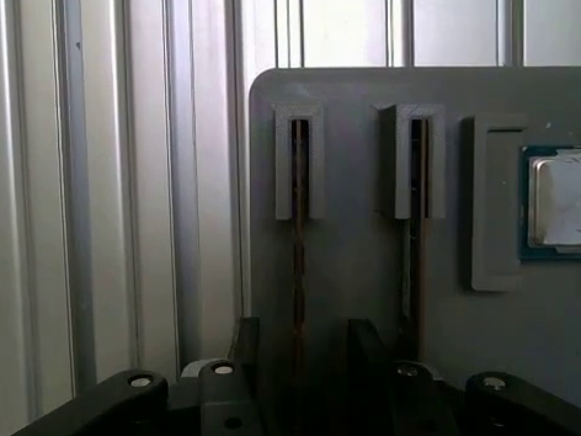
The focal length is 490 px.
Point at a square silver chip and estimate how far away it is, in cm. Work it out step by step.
Pixel: (577, 185)
Edge pixels: (577, 150), (577, 248)
Apparent span = 248 - 150 = 98 px
True span ≈ 3.2 cm
Distance = focal length × true span / apparent span = 490 × 3.2 / 98 = 16.0 cm
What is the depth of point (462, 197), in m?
0.165
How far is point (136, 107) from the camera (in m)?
0.175
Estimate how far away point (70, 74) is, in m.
0.175
